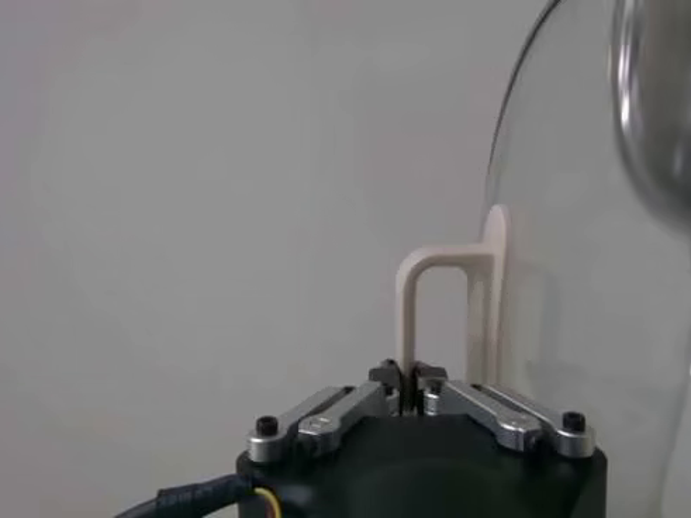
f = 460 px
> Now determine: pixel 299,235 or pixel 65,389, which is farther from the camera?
pixel 65,389
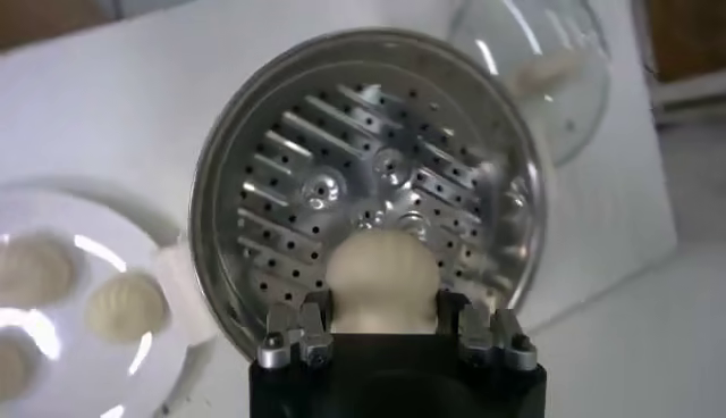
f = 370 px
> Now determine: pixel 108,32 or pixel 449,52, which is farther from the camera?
pixel 108,32
